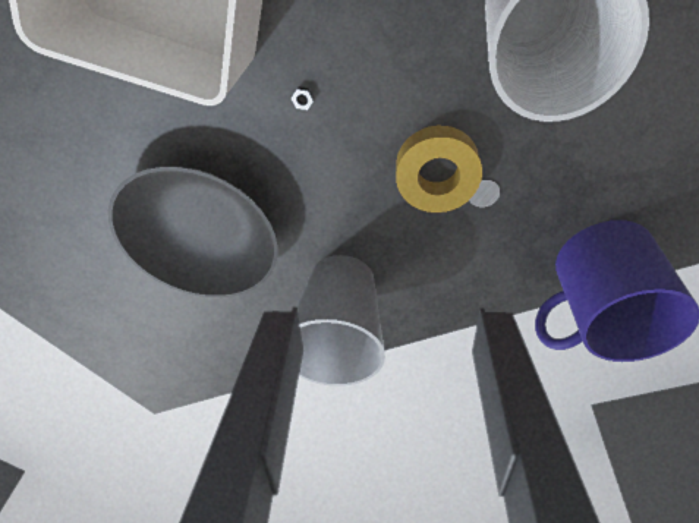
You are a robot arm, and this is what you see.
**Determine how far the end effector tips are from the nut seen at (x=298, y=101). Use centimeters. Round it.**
around 25 centimeters

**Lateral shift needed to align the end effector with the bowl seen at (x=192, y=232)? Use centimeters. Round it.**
17 centimeters left

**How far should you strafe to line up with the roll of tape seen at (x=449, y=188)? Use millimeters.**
49 millimeters right

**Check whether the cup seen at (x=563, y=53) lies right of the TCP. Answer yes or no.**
yes

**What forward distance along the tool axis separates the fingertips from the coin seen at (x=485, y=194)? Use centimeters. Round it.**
around 25 centimeters

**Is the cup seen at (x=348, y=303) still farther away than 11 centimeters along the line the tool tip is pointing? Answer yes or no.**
yes

